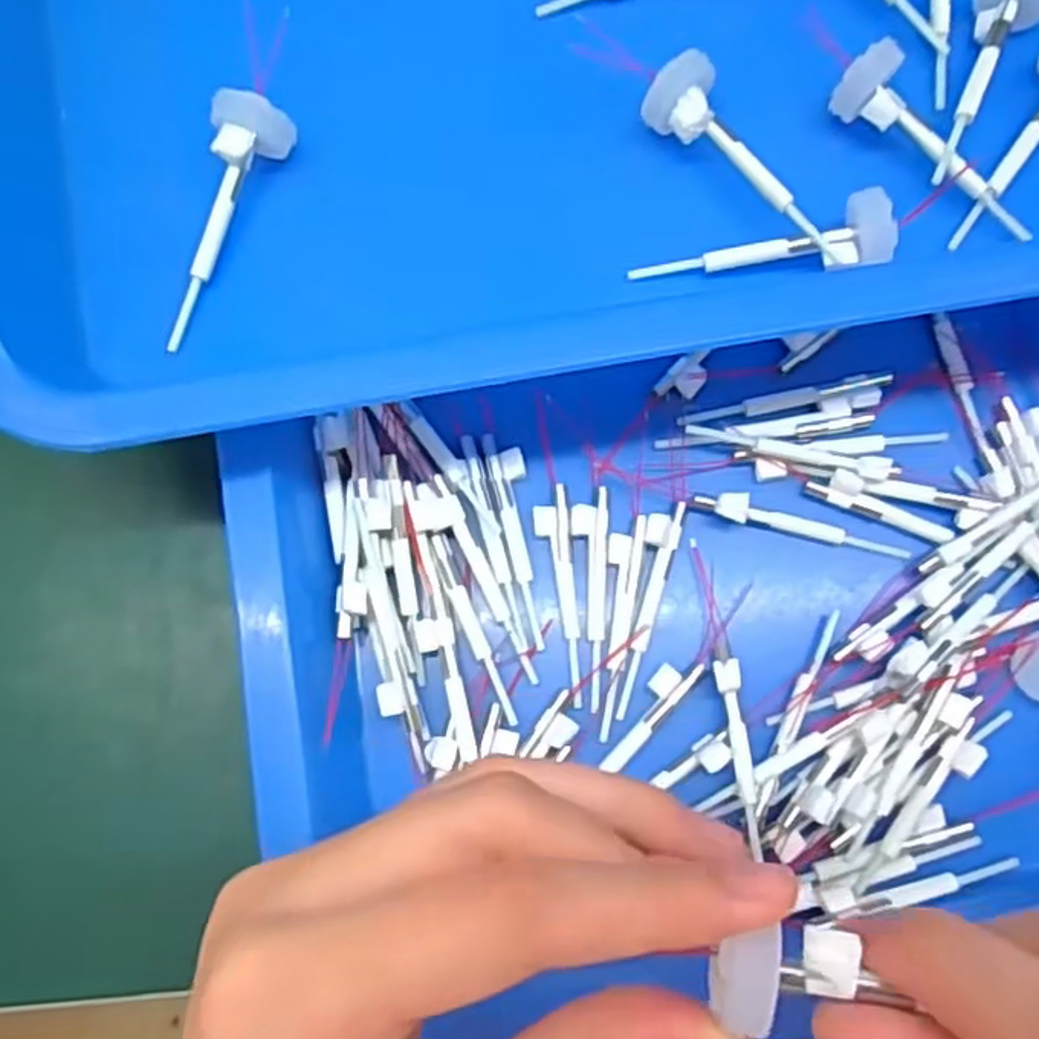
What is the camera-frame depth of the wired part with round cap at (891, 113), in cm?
24.6
